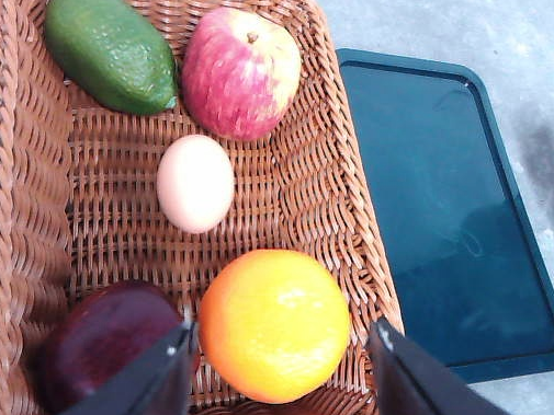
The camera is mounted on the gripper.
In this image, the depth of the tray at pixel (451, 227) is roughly 15.1 inches.
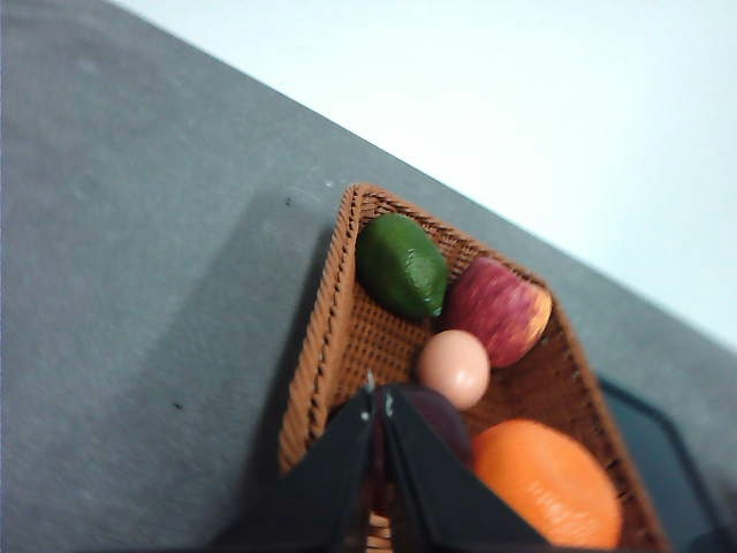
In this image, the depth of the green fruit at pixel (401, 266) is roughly 14.1 inches.
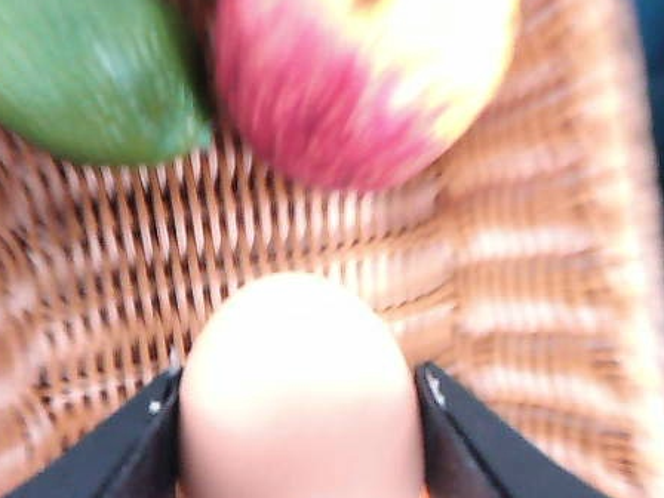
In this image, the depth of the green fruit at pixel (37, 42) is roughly 5.8 inches.
